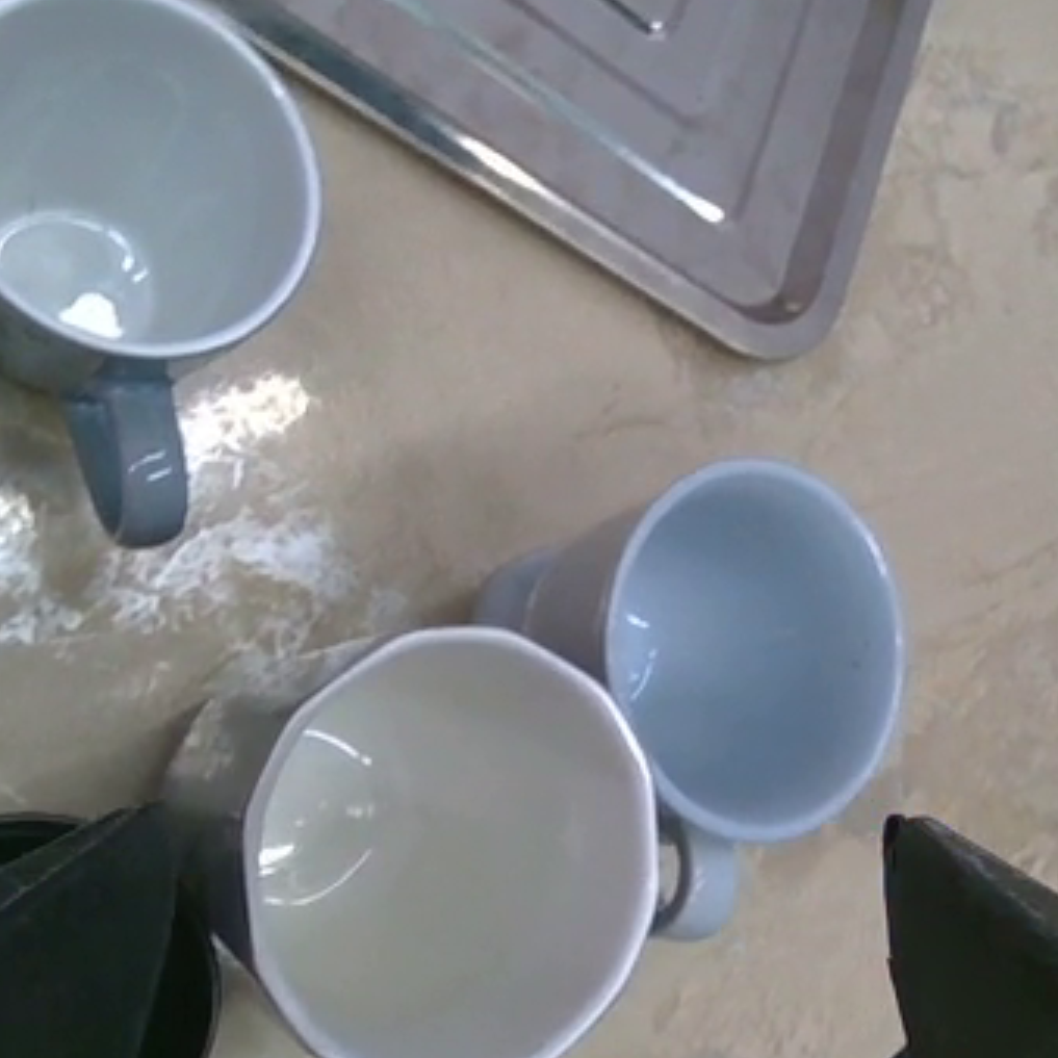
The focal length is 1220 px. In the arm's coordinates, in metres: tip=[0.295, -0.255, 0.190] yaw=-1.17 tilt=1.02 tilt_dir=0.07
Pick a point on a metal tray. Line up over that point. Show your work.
Metal tray: at (666, 63)
Going straight down, the gripper lands at: (207, 791)
Offset right in the image ≈ 0.133 m
Offset up in the image ≈ 0.228 m
Image right, in the arm's axes = (cos(yaw), sin(yaw)) = (cos(-1.17), sin(-1.17)) = (0.390, -0.921)
Image up, in the arm's axes = (-sin(yaw), cos(yaw)) = (0.921, 0.390)
Move = offset right × image right + offset up × image up = 0.133 × (0.390, -0.921) + 0.228 × (0.921, 0.390) = (0.262, -0.034) m
Goal = tip + move = (0.295, -0.255) + (0.262, -0.034) = (0.557, -0.289) m
Distance to move = √(0.262² + (-0.034)²) = 0.264 m
Lined up to begin with (within 0.02 m)? 0.264 ≥ 0.02, so no
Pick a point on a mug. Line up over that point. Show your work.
Mug: at (117, 157)
Going straight down, the gripper lands at: (207, 791)
Offset right in the image ≈ -0.033 m
Offset up in the image ≈ 0.139 m
Image right, in the arm's axes = (cos(yaw), sin(yaw)) = (cos(-1.17), sin(-1.17)) = (0.390, -0.921)
Image up, in the arm's axes = (-sin(yaw), cos(yaw)) = (0.921, 0.390)
Move = offset right × image right + offset up × image up = -0.033 × (0.390, -0.921) + 0.139 × (0.921, 0.390) = (0.115, 0.085) m
Goal = tip + move = (0.295, -0.255) + (0.115, 0.085) = (0.410, -0.170) m
Distance to move = √(0.115² + 0.085²) = 0.143 m
Lined up to begin with (within 0.02 m)? 0.143 ≥ 0.02, so no
